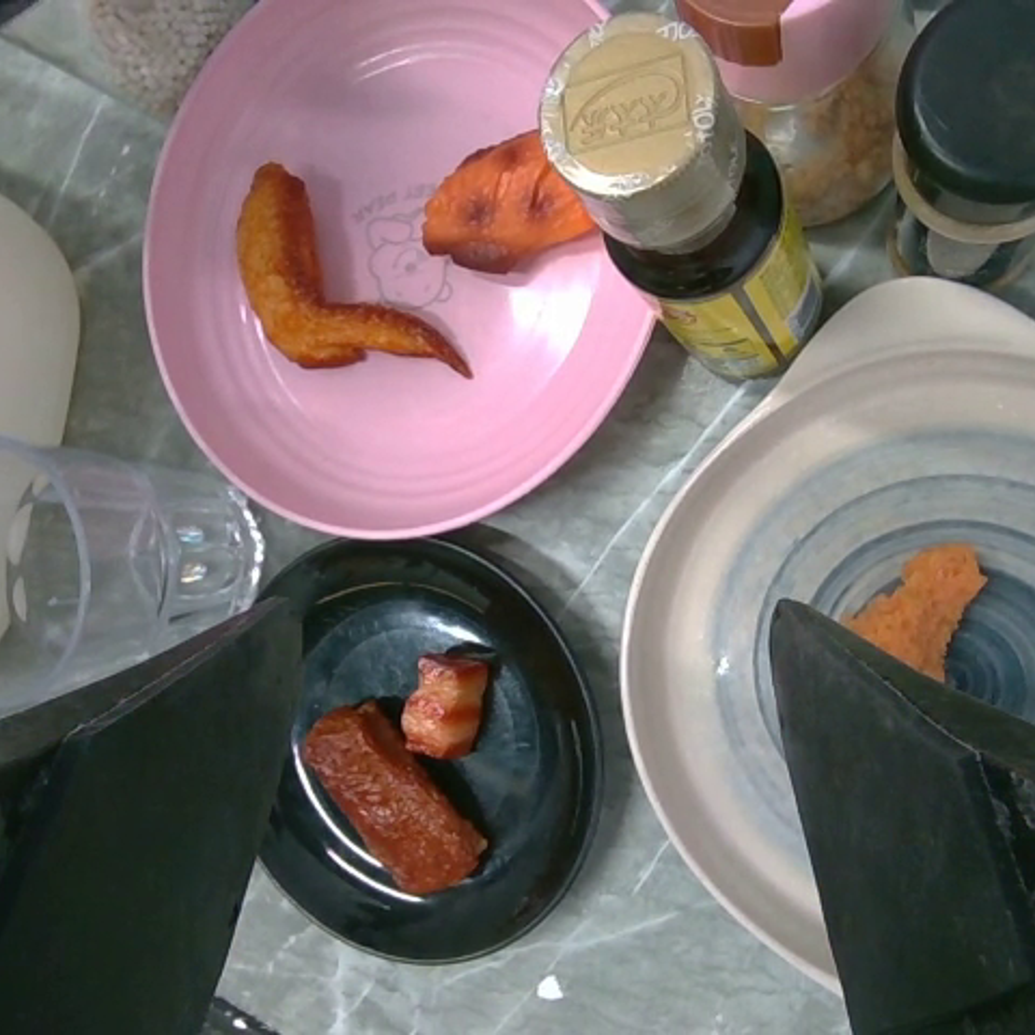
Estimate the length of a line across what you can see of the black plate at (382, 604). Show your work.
True size ≈ 14.7 cm
Edges: (430, 962), (433, 540)
Size in pixels = √((433 − 430)² + (962 − 540)²) = 422 px
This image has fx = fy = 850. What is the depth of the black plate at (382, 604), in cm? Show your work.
Distance from the camera = focal length × true size / size in pixels = 850 × 14.7 / 422 = 29.6 cm
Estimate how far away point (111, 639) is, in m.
0.260
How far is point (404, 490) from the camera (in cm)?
29.6
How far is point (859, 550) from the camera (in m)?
0.249
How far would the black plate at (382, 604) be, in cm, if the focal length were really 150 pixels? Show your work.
Distance from the camera = focal length × true size / size in pixels = 150 × 14.7 / 422 = 5.2 cm
